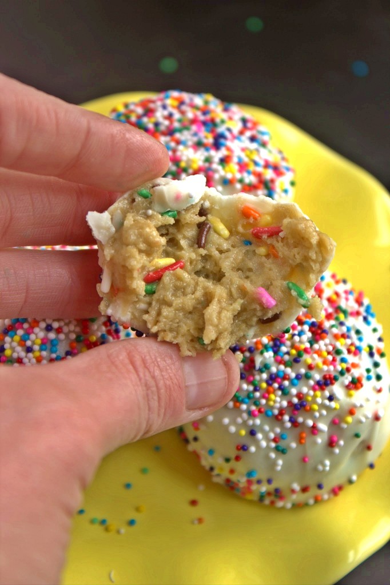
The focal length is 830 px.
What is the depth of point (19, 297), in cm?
16.9
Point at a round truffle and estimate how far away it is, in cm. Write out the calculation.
Pixel: (206, 263)
Edges: (99, 253), (322, 273)
Span in the image = √((322 - 99)² + (273 - 253)²) = 224 px
Physical span ≈ 3.9 cm
Distance from the camera = focal length · physical span / span in the image = 830 · 3.9 / 224 = 14.5 cm
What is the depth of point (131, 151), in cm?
15.3
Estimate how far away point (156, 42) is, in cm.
23.2
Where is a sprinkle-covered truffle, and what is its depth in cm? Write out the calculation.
Pixel: (213, 142)
Edges: (119, 103), (293, 184)
Span in the image = √((293 - 119)² + (184 - 103)²) = 192 px
Physical span ≈ 4.8 cm
Distance from the camera = focal length · physical span / span in the image = 830 · 4.8 / 192 = 20.8 cm
